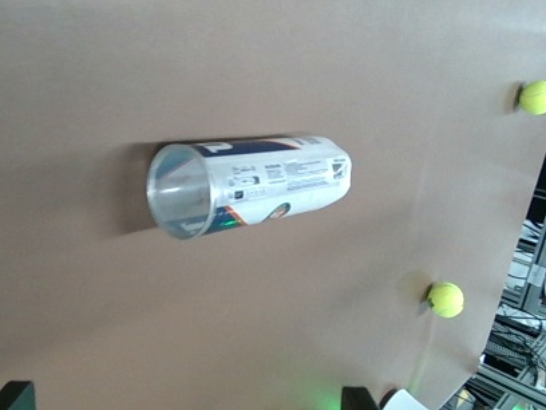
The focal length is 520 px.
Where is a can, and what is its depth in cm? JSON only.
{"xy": [209, 186], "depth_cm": 39.9}
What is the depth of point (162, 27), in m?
0.39
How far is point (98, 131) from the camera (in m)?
0.38
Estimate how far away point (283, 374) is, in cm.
69.7
